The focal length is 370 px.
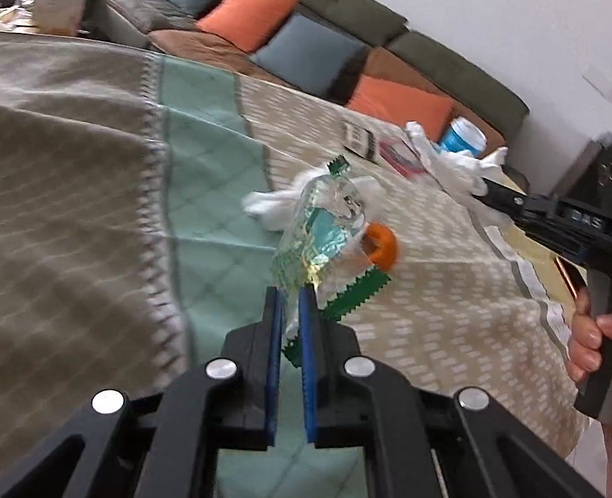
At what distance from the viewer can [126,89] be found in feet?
0.77

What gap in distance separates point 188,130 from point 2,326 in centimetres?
18.1

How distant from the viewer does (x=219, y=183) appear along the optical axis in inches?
8.73

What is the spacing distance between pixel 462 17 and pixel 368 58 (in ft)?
1.77

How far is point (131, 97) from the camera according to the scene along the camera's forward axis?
226 millimetres

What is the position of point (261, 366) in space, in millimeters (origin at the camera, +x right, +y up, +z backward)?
(-10, -27, -82)

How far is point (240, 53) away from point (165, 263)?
159.0 cm

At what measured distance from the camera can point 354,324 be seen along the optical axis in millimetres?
207

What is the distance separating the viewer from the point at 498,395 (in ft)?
0.73

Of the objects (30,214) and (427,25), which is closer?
(30,214)

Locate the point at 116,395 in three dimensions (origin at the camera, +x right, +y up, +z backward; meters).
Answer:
(-0.040, -0.033, -0.067)

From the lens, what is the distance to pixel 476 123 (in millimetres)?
1323

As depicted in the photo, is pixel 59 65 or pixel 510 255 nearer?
pixel 59 65

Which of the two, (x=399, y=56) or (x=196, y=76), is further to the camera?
(x=399, y=56)

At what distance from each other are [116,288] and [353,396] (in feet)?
0.35

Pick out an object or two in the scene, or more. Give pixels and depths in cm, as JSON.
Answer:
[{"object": "patterned tablecloth", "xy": [11, 188], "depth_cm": 13.2}, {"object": "white lid", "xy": [463, 135], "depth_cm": 47.1}, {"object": "crumpled white tissue", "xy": [273, 203], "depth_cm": 22.8}]

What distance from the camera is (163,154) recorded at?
20.8 cm

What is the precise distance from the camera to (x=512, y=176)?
1.45 metres
